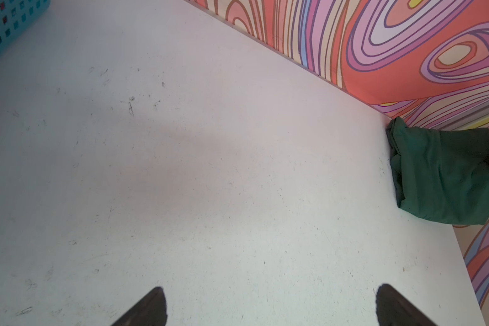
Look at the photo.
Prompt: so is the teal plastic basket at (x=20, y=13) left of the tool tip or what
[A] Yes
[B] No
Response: [A]

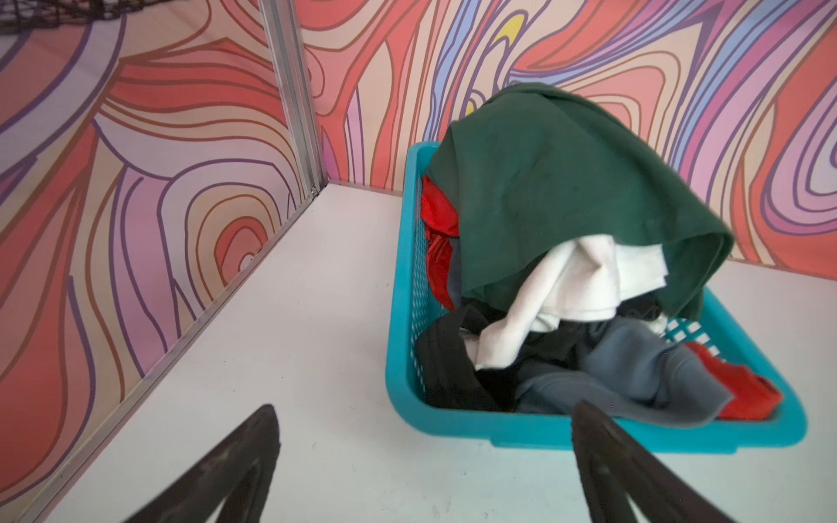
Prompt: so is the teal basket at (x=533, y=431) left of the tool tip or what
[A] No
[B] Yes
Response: [A]

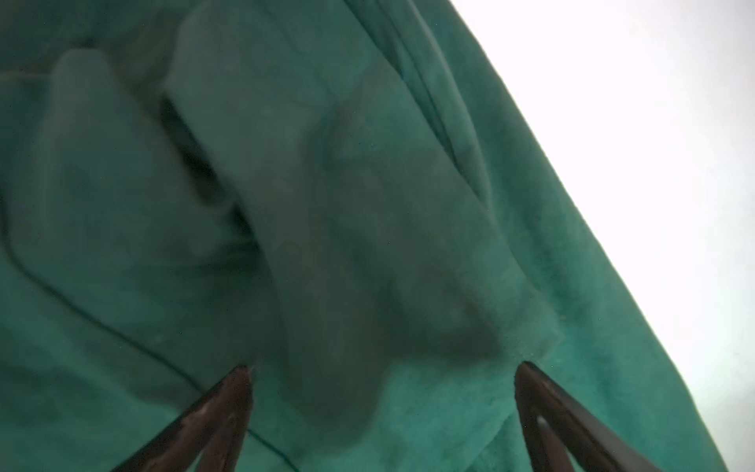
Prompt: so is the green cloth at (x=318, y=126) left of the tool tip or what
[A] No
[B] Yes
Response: [B]

